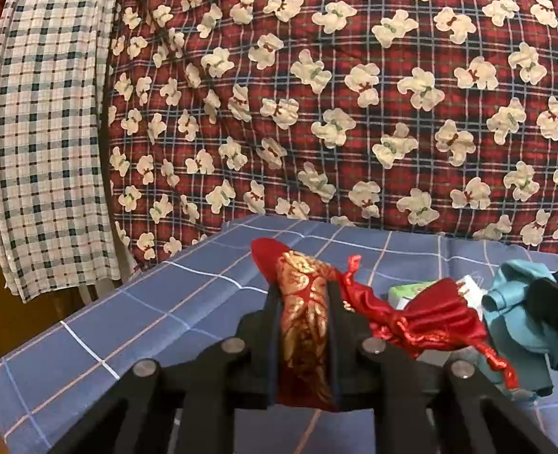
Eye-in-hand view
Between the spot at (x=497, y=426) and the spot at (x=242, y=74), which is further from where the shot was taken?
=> the spot at (x=242, y=74)
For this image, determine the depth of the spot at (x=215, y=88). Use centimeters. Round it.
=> about 54 cm
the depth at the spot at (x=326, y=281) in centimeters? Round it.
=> about 11 cm
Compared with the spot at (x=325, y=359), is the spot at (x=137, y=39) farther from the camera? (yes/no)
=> yes
